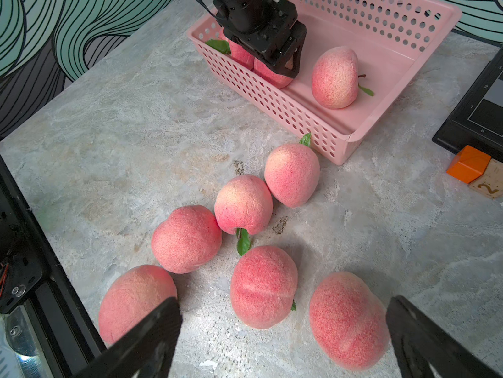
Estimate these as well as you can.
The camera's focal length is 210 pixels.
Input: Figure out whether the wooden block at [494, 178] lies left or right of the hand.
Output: Right
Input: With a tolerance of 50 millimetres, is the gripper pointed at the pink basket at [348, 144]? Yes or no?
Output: No
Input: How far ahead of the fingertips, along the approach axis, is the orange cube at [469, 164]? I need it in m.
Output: Roughly 0.186 metres
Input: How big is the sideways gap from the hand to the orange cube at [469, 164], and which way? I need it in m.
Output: Right: 0.236 metres
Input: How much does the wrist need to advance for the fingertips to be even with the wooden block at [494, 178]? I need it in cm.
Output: Roughly 17.0 centimetres
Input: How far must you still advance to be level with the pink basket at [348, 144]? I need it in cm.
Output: Roughly 18.5 centimetres
